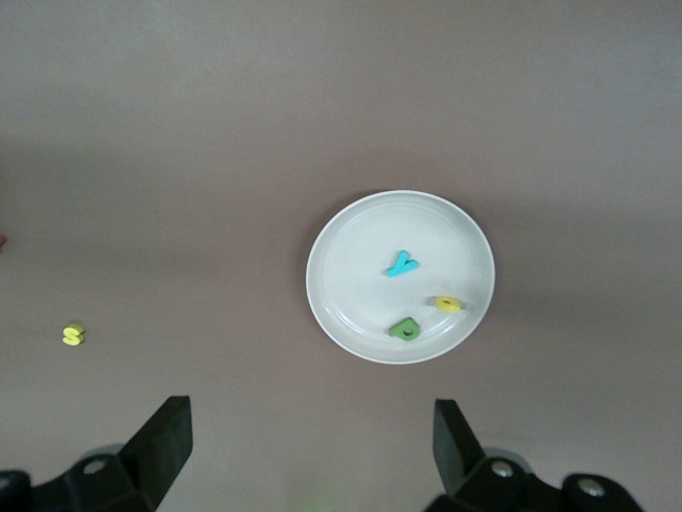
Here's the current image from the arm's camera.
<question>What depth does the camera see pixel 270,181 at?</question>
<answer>17.0 in</answer>
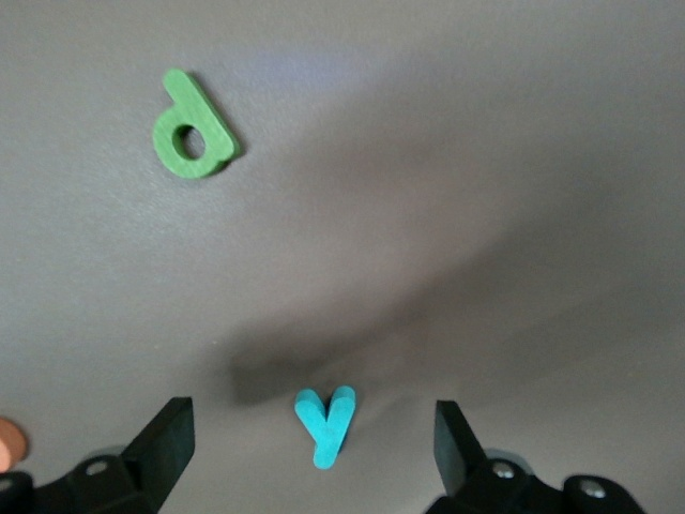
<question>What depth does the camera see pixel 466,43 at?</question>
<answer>5.3 in</answer>
